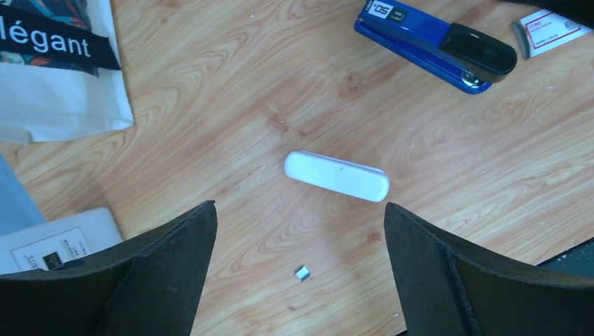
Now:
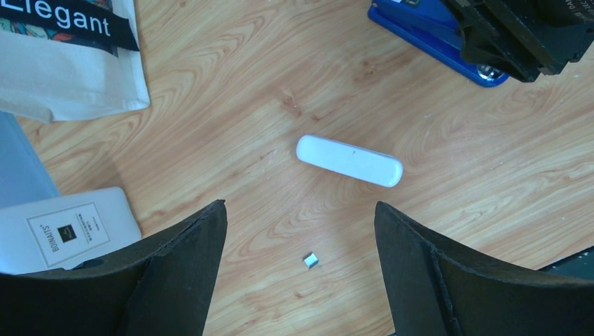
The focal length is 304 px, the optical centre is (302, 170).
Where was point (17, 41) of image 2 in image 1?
out of view
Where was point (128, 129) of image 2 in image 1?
[112, 148]
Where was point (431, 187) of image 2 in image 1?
[418, 198]
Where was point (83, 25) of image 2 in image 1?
[61, 48]
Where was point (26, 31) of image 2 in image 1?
[1, 58]
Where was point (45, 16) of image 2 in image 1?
[21, 41]
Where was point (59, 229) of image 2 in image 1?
[45, 258]
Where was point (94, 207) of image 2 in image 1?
[80, 231]
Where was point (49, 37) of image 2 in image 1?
[26, 62]
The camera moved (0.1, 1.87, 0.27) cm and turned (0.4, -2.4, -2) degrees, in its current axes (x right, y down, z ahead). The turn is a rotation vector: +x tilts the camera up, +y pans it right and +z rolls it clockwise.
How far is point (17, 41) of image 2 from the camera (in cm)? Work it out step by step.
Same point in image 1: out of view, so can't triangulate
Depth by eye ≈ 24.4 cm
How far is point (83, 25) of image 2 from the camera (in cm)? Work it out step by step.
Same point in image 1: (61, 48)
Lens distortion: small
Corrected for the turn = (61, 48) rotated by (-0.4, 2.4, 2) degrees = (86, 46)
Disparity in y = 46 − 25 = 21 px
Pixels from centre = 46 − 170 = -124 px
Depth = (focal length × move down − pixels from centre × move ahead) / disparity = (304 × 1.87 − (-124) × 0.27) / 21 = (568.48 − (-33.48)) / 21 = 601.96 / 21 = 28.7 cm
